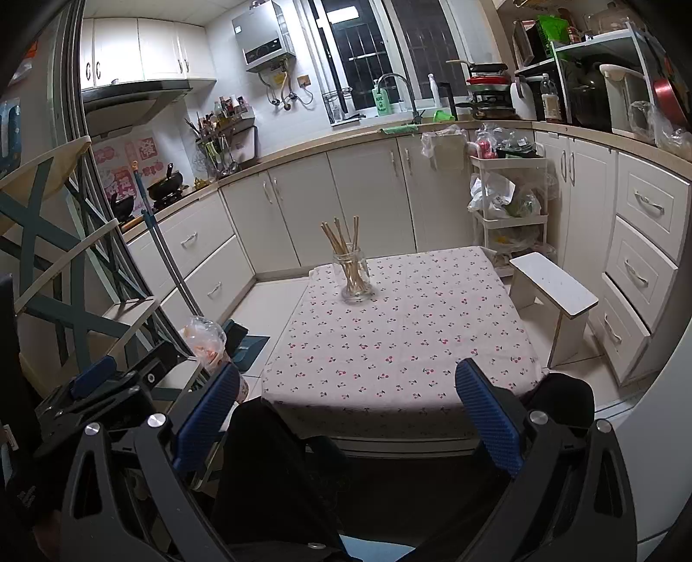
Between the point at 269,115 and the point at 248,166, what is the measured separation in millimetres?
461

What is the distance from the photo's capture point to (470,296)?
562mm

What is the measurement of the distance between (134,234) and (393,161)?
1.30 meters

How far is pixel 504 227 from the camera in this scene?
1053 millimetres

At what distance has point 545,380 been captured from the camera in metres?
0.33

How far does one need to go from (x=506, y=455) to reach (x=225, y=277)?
176.8 centimetres

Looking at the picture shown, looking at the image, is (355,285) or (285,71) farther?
(285,71)

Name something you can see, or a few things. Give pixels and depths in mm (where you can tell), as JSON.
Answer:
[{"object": "clear glass jar", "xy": [356, 279]}, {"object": "cherry-print cloth", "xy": [402, 337], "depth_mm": 519}]

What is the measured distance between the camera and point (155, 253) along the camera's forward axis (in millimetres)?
1004

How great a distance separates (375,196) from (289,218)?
0.55 m

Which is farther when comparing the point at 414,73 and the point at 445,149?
the point at 414,73

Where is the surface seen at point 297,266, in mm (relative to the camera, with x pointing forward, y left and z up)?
(1791, 346, 157)

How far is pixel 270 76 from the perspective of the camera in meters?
1.50

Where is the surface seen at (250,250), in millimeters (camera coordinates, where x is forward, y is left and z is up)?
(1812, 703, 280)

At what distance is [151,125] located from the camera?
1404 millimetres

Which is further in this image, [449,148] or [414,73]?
[414,73]

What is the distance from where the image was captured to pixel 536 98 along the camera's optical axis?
2.817 ft

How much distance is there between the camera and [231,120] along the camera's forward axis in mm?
1622
